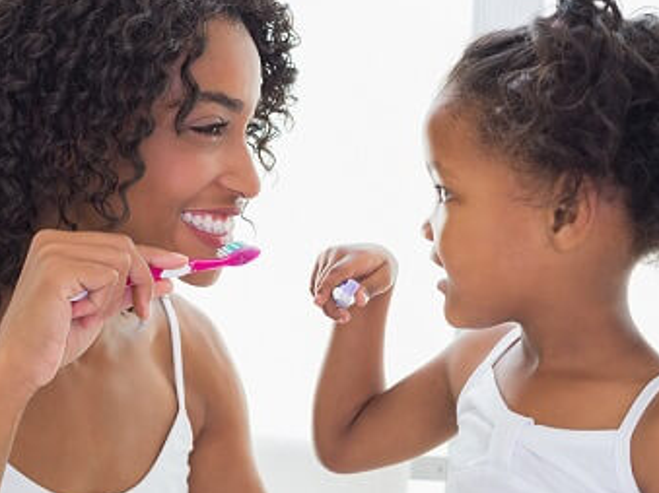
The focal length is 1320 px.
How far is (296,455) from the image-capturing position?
1692mm

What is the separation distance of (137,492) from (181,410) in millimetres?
109

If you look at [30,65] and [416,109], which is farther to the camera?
[416,109]

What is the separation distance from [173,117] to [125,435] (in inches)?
11.7

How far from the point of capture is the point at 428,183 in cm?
197

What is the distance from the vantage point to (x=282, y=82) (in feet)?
4.31

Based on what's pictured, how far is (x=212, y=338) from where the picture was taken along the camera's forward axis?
4.41 ft

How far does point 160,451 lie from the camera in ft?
3.96

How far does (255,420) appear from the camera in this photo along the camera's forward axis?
6.55 feet

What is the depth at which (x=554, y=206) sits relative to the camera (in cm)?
116

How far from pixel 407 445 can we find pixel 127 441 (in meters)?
0.30

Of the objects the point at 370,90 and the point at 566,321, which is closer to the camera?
the point at 566,321

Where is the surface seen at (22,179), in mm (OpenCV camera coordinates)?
(-267, -58, 1145)

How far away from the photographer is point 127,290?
1.05 m

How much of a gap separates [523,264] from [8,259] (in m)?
0.45

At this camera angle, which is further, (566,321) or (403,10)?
(403,10)

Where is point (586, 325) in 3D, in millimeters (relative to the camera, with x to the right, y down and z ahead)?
(228, 70, 1181)

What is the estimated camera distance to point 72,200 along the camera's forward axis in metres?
1.17

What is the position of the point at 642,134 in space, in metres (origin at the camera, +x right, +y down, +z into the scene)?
(0.27, -0.10, 1.14)

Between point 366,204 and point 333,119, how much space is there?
136 millimetres

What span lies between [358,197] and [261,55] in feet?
2.41
